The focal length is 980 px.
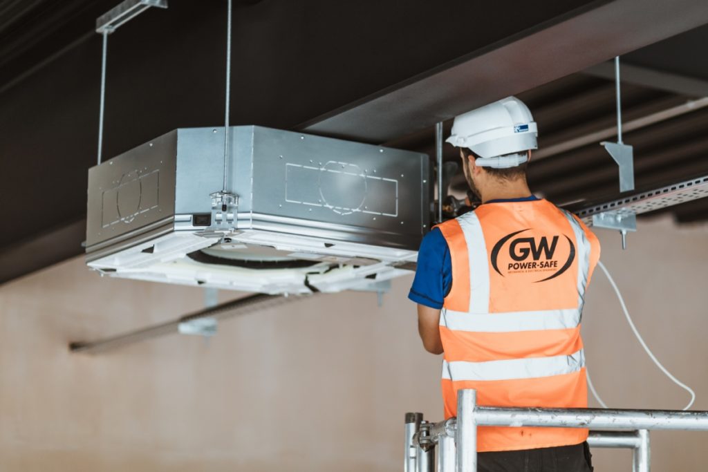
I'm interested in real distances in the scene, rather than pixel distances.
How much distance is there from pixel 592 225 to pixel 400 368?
21.1 feet

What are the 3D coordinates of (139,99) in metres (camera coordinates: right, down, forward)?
(-1.07, -0.68, 4.90)

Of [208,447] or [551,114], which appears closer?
[551,114]

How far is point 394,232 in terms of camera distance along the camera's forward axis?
12.3 ft

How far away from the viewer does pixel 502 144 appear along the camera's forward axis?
10.5 ft

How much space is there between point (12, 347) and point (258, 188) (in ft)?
18.6

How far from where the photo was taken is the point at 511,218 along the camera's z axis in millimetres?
2979

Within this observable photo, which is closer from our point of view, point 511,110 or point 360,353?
point 511,110

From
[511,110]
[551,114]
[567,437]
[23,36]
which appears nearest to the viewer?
[567,437]

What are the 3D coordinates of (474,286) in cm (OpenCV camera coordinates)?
(36, 15, 289)

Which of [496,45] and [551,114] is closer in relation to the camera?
[496,45]

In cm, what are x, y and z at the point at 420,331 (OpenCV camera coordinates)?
(20, 30, 304)

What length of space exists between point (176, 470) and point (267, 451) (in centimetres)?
90

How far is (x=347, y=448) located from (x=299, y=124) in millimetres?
6233

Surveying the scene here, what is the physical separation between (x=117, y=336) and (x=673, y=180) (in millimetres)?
6428

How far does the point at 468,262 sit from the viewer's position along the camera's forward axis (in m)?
2.90

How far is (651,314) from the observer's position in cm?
1118

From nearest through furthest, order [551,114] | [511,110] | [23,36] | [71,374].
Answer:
[511,110]
[23,36]
[551,114]
[71,374]

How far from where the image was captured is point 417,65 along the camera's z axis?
3.46 metres

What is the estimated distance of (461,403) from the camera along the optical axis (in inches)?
90.9

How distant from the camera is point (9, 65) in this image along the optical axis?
585 cm

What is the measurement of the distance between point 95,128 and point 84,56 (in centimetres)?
48

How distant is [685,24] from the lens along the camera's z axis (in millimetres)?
2904
